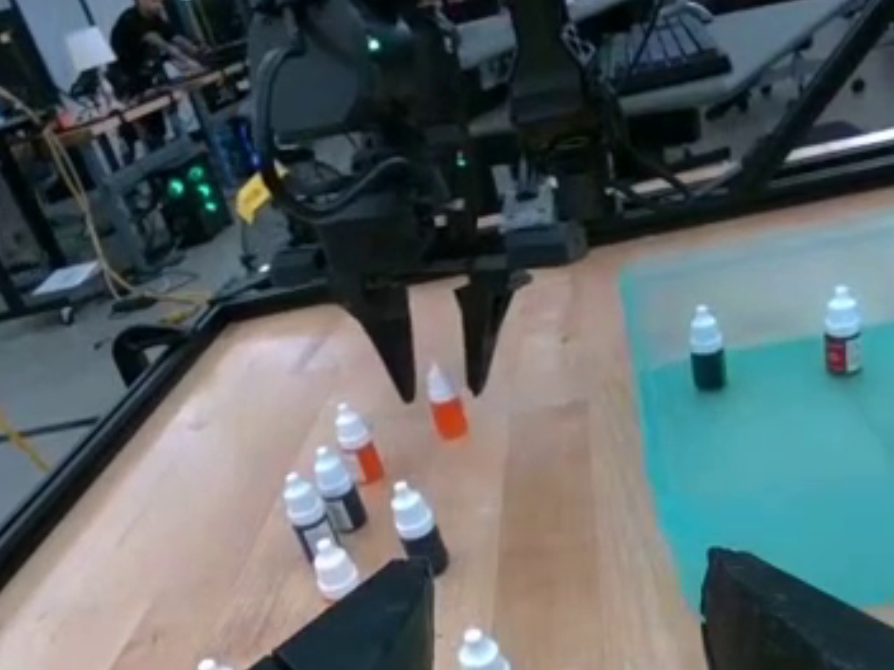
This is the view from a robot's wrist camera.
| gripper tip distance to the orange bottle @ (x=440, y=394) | 39.3 centimeters |
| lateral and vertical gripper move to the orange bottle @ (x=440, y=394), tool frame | 3.8 centimeters to the left, 9.5 centimeters down |
